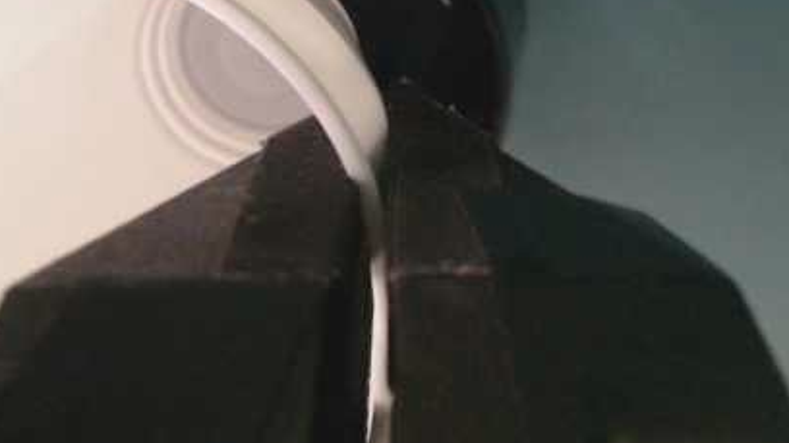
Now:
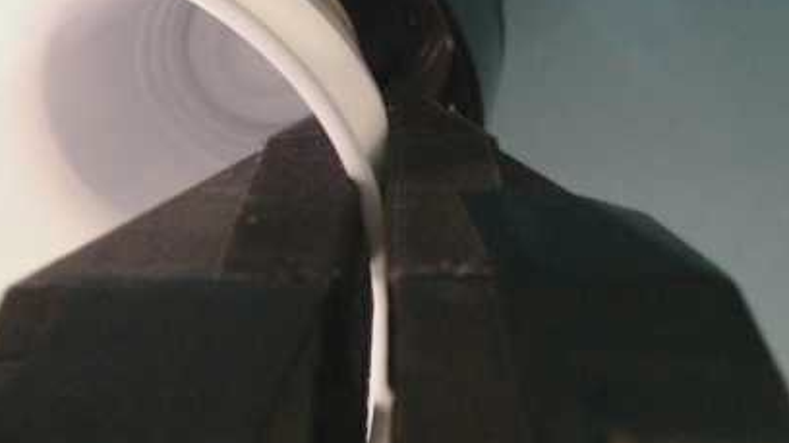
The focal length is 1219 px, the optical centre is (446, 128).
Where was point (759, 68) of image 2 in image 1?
[745, 55]
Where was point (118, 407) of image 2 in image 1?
on the gripper
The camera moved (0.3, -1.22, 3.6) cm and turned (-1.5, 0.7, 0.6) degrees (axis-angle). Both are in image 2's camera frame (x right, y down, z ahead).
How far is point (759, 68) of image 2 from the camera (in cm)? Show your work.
Match in image 1: (745, 55)
Lens distortion: small
Without the rotation = (745, 55) rotated by (1.5, -0.7, -0.6) degrees = (729, 20)
Shift in y = 20 − 68 = -48 px
Pixels from centre = 20 − 128 = -108 px
Depth = (focal length × move down − pixels from centre × move ahead) ÷ shift = (1219 × (-1.22) − (-108) × 3.6) ÷ (-48) = (-1487.18 − (-388.8)) ÷ (-48) = -1098.38 ÷ (-48) = 22.9 cm
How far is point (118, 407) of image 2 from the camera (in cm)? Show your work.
Match in image 1: it moves with the camera, so can't triangulate
Depth by eye ≈ 5.9 cm
